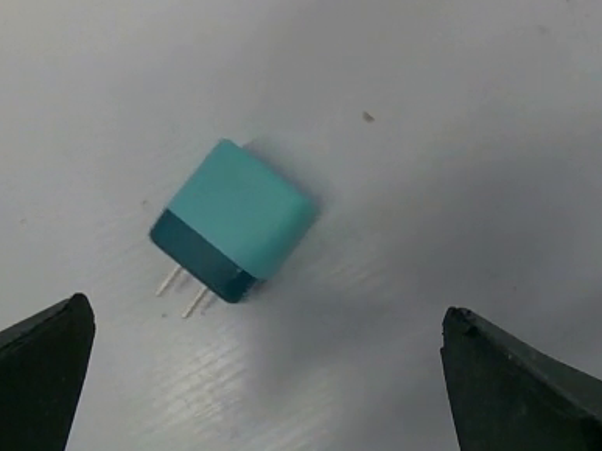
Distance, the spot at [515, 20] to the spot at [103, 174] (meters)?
0.167 m.

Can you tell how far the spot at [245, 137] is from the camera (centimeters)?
23.6 cm.

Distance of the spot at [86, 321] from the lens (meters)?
0.147 m.

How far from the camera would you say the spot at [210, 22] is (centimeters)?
24.2 cm.

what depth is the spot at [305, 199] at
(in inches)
8.3 in.

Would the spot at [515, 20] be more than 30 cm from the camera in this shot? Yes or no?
No.

